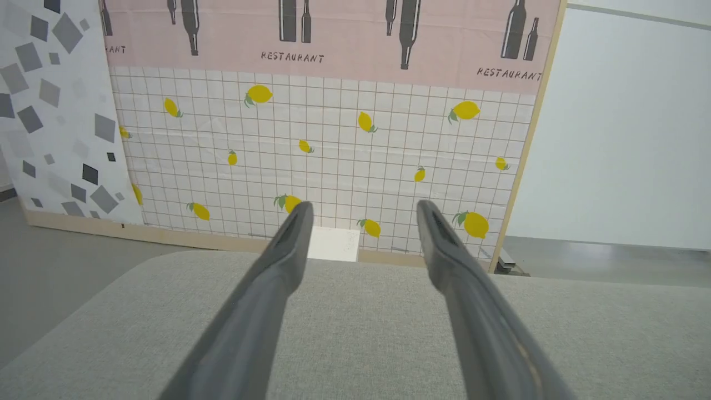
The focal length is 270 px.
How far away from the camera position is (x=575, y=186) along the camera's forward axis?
100.3 centimetres

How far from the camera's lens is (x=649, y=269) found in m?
1.021

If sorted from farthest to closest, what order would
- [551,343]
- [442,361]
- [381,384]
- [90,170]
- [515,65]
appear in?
1. [90,170]
2. [515,65]
3. [551,343]
4. [442,361]
5. [381,384]

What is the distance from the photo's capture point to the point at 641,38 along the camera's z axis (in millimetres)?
820

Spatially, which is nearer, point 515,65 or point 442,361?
point 442,361

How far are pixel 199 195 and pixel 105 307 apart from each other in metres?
0.699

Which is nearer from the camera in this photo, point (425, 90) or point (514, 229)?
point (425, 90)

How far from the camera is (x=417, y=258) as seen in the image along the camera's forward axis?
0.951m

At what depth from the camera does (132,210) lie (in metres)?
0.992

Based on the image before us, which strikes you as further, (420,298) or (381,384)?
(420,298)

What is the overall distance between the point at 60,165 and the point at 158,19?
26.89 inches

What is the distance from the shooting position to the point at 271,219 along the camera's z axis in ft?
3.125

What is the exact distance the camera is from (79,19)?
2.419ft

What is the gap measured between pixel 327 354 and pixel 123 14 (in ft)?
3.362

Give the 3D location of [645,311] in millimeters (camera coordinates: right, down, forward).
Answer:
(381, 160, 330)

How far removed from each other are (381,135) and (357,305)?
1.910ft

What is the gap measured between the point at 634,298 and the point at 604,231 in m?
0.932

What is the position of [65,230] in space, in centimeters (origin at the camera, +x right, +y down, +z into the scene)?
(-119.0, 16.9, 107.1)

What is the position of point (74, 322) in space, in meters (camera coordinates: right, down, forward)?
(-0.300, 0.143, 0.275)

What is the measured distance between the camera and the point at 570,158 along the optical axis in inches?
38.14

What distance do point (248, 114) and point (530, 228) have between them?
1.123 meters

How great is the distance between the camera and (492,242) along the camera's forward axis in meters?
0.906

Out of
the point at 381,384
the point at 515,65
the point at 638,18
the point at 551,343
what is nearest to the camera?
the point at 381,384
